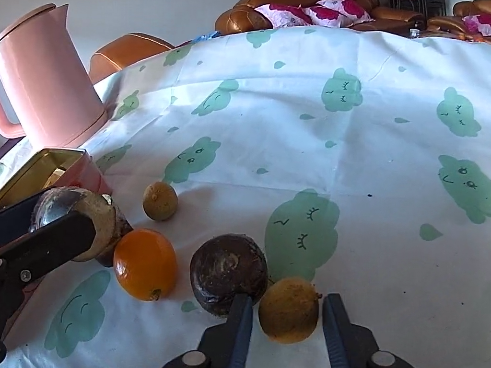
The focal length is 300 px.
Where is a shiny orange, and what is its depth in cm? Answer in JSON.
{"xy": [144, 256], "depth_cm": 13.7}
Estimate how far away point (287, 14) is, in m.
1.924
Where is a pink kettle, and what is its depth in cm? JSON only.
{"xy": [51, 92], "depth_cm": 28.0}
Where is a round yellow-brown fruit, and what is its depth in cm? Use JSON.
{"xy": [287, 312], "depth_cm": 11.3}
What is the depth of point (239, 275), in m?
0.127
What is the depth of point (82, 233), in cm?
10.3
